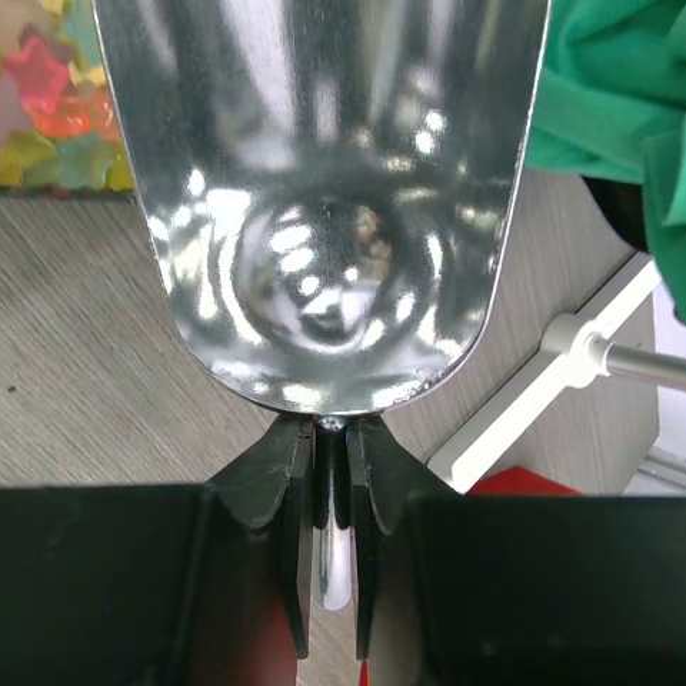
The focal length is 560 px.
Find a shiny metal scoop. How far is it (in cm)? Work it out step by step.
Location: (323, 149)
Opposite edges: (142, 207), (510, 207)
Span in pixels = 510 - 142 = 368 px
Physical span ≈ 5.9 cm
Depth = focal length * physical span / span in pixels = 560 * 5.9 / 368 = 9.0 cm
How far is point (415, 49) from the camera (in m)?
0.076
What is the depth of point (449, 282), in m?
0.095
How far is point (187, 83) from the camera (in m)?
0.080
